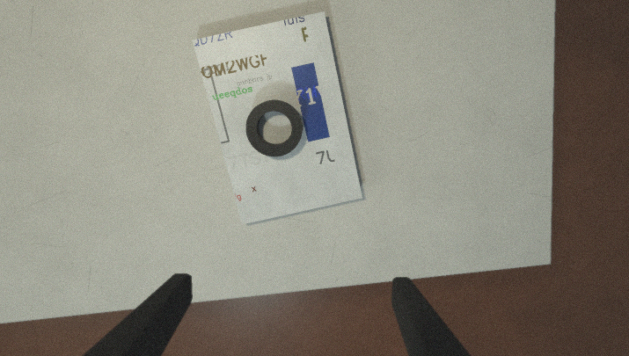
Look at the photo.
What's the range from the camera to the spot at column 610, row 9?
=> 120.7 centimetres
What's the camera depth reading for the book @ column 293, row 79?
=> 41.9 centimetres
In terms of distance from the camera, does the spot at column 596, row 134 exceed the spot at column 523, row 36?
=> yep
